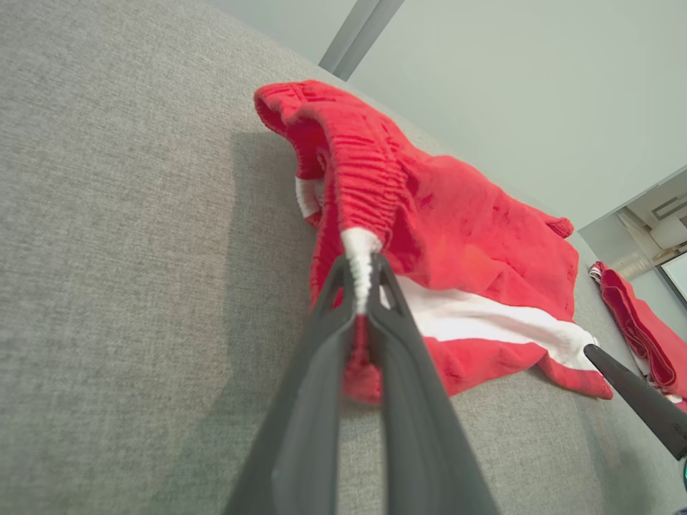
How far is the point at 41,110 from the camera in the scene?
12.9 cm

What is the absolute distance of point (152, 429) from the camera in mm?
102

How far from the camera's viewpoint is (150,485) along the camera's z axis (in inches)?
3.80

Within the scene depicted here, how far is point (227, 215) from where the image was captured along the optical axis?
0.505 ft

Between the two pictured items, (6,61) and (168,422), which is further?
(6,61)

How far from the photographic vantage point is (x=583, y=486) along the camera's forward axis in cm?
21.1

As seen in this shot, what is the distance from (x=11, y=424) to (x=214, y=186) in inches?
4.19

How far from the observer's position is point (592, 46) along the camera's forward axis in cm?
63.8

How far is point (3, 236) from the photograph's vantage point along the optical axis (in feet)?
0.337

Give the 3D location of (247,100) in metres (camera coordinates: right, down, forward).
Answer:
(-0.057, -0.095, 0.209)

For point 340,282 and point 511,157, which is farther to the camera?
point 511,157

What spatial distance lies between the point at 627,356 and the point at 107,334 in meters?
0.477

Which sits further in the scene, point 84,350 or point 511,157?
point 511,157

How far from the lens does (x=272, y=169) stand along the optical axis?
18.6 centimetres

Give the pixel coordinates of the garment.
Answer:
[465, 250]

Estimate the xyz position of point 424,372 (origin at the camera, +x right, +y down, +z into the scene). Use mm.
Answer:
(16, 22, 68)

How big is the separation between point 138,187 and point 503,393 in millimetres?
216

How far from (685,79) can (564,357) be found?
2.912 ft
